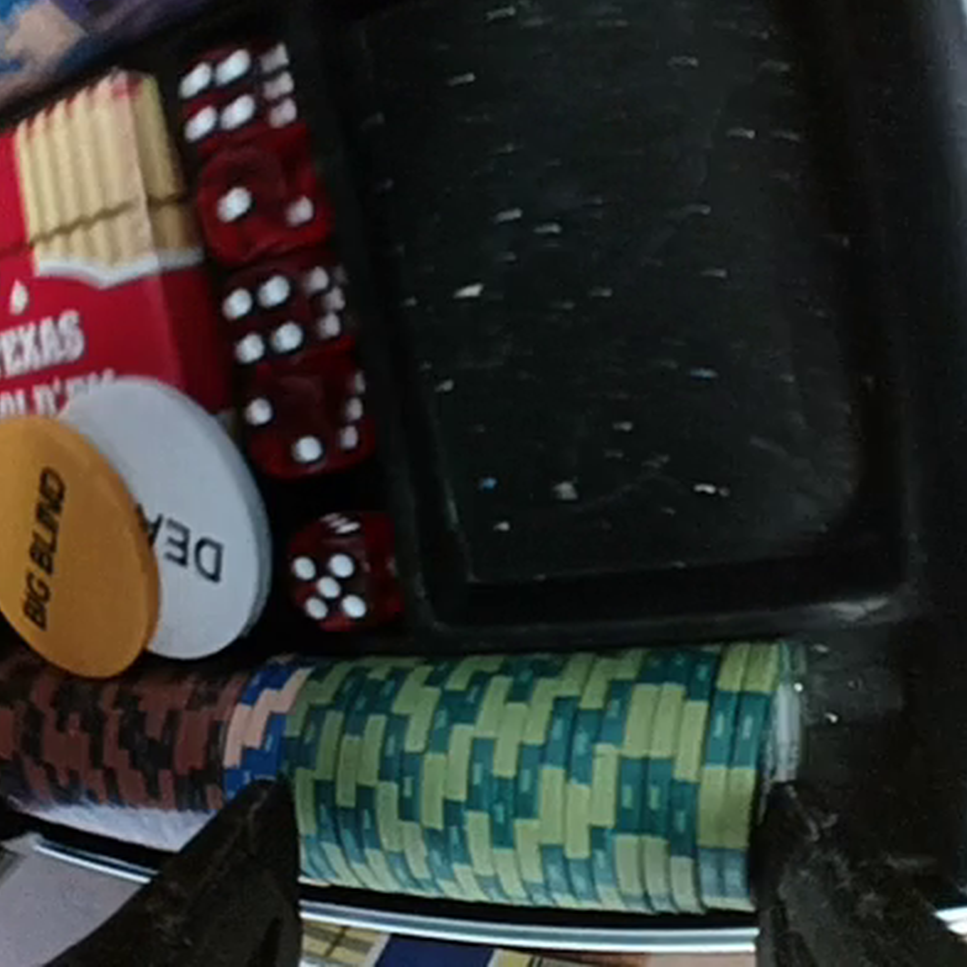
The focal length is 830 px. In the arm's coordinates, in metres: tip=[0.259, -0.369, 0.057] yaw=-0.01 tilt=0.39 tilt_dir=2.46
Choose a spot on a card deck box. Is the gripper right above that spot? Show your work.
Card deck box: pixel (50, 302)
Going straight down, the gripper lands at: (532, 815)
Offset right in the picture ≈ -0.087 m
Offset up in the picture ≈ 0.062 m
Picture right, in the arm's axes = (cos(yaw), sin(yaw)) = (cos(-0.01), sin(-0.01)) = (1.000, -0.010)
Picture up, in the arm's axes = (-sin(yaw), cos(yaw)) = (0.010, 1.000)
Move = offset right · picture right + offset up · picture up = -0.087 · (1.000, -0.010) + 0.062 · (0.010, 1.000) = (-0.086, 0.063) m
Goal = tip + move = (0.259, -0.369) + (-0.086, 0.063) = (0.173, -0.306) m
Length of the move = √((-0.086)² + 0.063²) = 0.107 m
Lined up (within 0.02 m)? 0.107 ≥ 0.02, so no
